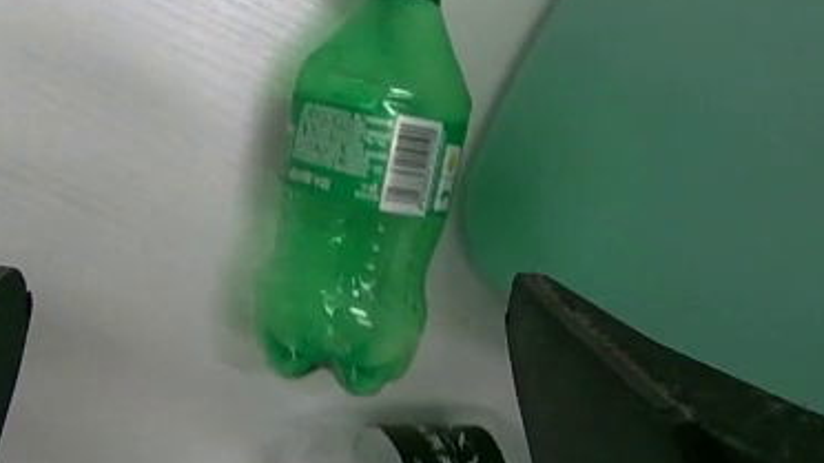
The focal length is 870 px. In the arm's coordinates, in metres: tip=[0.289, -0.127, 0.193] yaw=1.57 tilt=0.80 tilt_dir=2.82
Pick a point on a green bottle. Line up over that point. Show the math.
Green bottle: pixel (382, 105)
Where the gripper would land: (132, 174)
Error right in the image ≈ 0.072 m
Error up in the image ≈ 0.027 m
Image right, in the arm's axes = (cos(yaw), sin(yaw)) = (cos(1.57), sin(1.57)) = (0.001, 1.000)
Image up, in the arm's axes = (-sin(yaw), cos(yaw)) = (-1.000, 0.001)
Move = error right × image right + error up × image up = 0.072 × (0.001, 1.000) + 0.027 × (-1.000, 0.001) = (-0.027, 0.072) m
New position = tip + move = (0.289, -0.127) + (-0.027, 0.072) = (0.262, -0.055) m
Distance to move = √((-0.027)² + 0.072²) = 0.077 m
Already lined up (within 0.02 m)? 0.077 ≥ 0.02, so no
